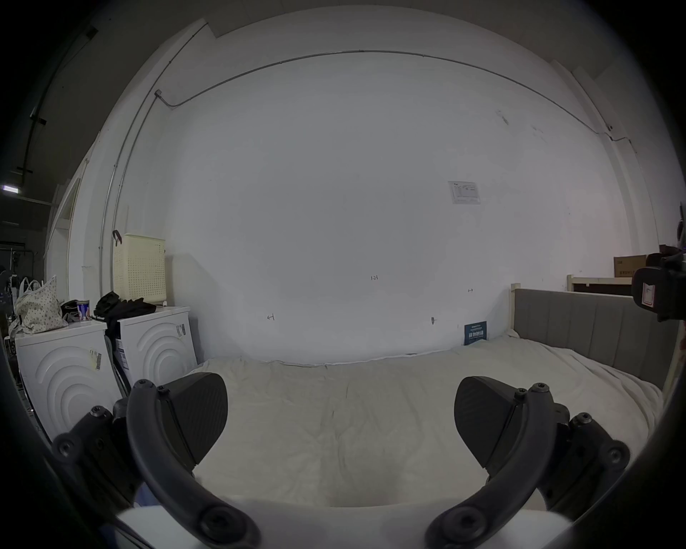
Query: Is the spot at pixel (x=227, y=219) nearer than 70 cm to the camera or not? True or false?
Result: false
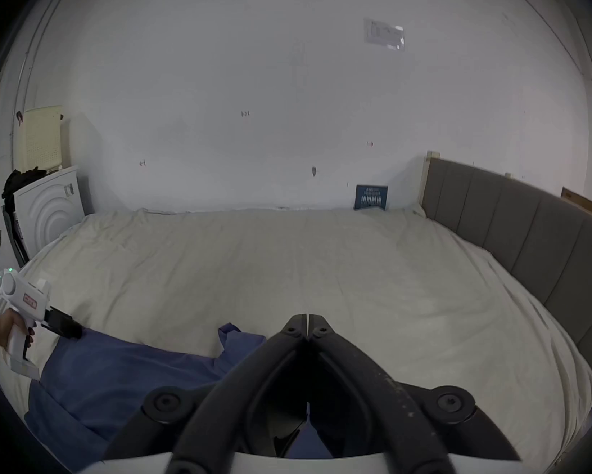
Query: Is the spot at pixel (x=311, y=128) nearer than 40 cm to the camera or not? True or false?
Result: false
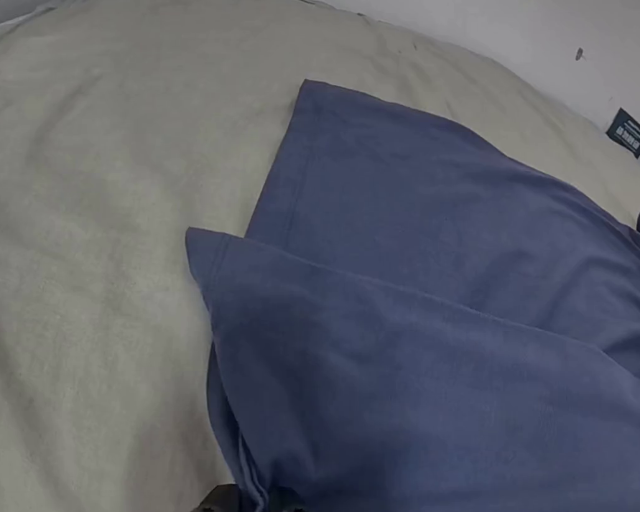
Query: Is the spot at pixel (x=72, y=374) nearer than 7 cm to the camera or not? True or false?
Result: false
